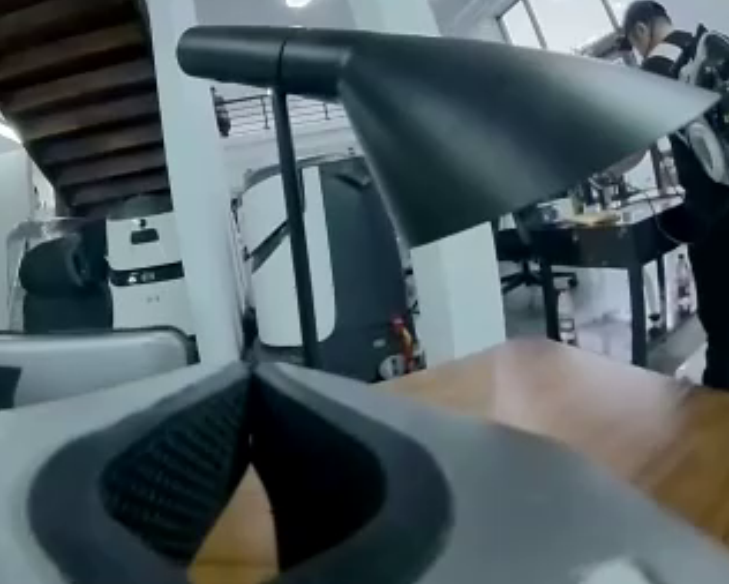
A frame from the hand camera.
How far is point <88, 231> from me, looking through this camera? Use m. approx. 1.660 metres
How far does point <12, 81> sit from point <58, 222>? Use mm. approx. 1100 millimetres
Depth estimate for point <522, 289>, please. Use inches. approx. 102.7 inches
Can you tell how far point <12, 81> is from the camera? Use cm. approx. 124.3 centimetres
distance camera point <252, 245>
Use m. approx. 1.611 metres
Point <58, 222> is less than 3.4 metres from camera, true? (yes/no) yes
